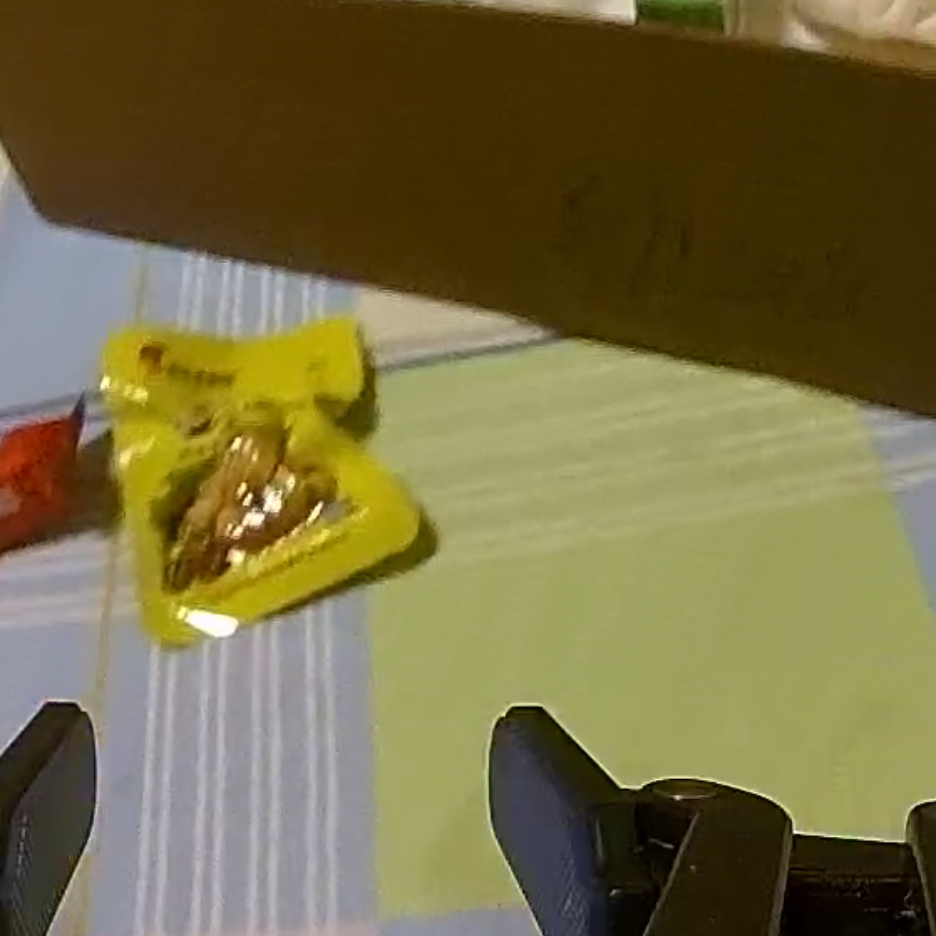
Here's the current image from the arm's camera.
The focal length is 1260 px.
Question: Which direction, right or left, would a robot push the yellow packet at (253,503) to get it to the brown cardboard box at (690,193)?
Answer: right

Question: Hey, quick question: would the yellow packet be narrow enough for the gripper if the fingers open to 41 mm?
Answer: no

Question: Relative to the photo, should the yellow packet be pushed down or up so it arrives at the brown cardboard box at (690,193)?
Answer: up

